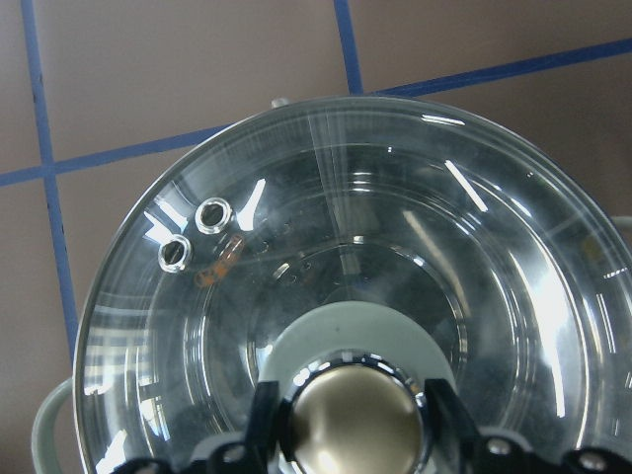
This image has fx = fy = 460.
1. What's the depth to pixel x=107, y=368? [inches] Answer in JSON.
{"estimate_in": 7.8}
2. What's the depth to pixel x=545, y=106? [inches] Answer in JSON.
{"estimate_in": 12.6}
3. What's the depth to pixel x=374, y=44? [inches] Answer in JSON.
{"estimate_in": 13.1}
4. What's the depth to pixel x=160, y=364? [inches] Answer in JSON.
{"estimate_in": 8.3}
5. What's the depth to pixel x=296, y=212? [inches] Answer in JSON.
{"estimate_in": 8.6}
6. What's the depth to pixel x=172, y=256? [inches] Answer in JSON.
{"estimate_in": 8.2}
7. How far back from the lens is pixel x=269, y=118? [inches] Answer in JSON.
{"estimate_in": 7.9}
